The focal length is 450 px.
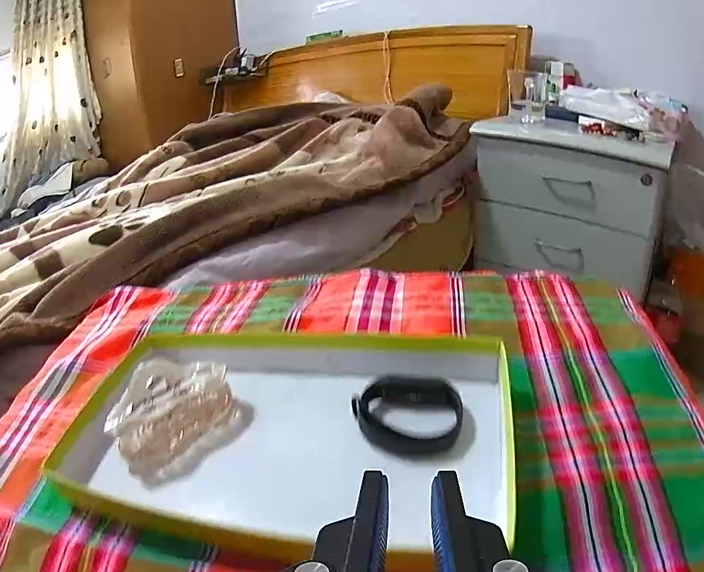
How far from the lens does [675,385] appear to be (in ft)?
0.827

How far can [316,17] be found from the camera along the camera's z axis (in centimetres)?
162.4

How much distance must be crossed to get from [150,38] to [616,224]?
1976 millimetres

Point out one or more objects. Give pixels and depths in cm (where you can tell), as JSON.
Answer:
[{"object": "black band", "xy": [409, 422]}, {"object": "grey nightstand", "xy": [570, 205], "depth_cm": 78.8}]

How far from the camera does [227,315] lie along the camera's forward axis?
40.3cm

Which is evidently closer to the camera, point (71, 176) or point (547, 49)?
point (547, 49)

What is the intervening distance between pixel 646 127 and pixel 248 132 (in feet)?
3.774

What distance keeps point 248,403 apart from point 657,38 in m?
1.303

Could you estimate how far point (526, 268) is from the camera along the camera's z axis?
2.965ft

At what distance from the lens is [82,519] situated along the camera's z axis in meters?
0.219

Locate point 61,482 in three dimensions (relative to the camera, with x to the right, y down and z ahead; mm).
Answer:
(-177, 103, 207)

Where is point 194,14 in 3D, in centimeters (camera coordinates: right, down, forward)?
(-76.7, -132.2, 176.2)

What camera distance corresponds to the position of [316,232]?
692mm

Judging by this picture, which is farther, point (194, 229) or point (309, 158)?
point (309, 158)

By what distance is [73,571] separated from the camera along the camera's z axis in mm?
184

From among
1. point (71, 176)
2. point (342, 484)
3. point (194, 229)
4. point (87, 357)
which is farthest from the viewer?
point (71, 176)

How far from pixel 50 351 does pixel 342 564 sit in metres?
0.565

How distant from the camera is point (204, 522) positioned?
0.583 feet
